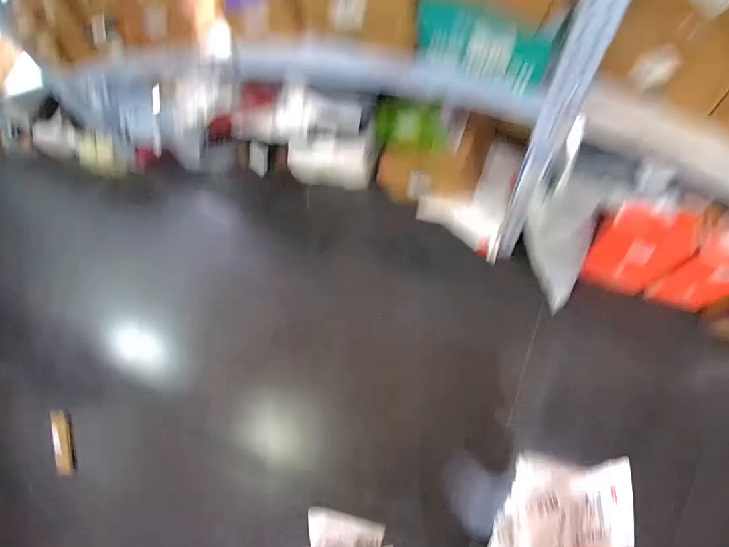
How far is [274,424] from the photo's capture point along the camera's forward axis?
3.600 ft

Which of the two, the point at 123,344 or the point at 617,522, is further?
the point at 123,344

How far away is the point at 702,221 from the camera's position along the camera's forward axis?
635mm

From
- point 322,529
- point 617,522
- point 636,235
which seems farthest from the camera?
point 636,235

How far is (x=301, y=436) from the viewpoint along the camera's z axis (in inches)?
41.69

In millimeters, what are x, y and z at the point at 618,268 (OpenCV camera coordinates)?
(624, -26, 887)

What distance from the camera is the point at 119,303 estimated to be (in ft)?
5.07

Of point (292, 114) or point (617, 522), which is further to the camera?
point (292, 114)

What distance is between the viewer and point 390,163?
111.3 centimetres

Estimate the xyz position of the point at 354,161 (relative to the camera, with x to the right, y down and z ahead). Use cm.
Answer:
(-4.0, -31.0, 112.9)

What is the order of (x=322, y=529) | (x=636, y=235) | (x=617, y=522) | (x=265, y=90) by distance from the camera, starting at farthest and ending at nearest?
(x=265, y=90), (x=636, y=235), (x=322, y=529), (x=617, y=522)

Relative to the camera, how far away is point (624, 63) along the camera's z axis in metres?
0.45

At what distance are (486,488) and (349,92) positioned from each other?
102.3cm

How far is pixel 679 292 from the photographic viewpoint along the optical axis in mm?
836

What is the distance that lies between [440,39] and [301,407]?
944 millimetres

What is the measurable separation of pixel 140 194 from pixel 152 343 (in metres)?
0.58

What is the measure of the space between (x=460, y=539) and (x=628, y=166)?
37.70 inches

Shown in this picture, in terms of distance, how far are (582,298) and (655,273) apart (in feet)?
0.71

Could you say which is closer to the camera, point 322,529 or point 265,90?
point 322,529

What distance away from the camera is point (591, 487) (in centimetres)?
41.2

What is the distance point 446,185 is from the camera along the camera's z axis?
1055mm

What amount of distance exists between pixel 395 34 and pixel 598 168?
0.42 m

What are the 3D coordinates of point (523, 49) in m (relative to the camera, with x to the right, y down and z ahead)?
(0.183, -0.304, 0.457)
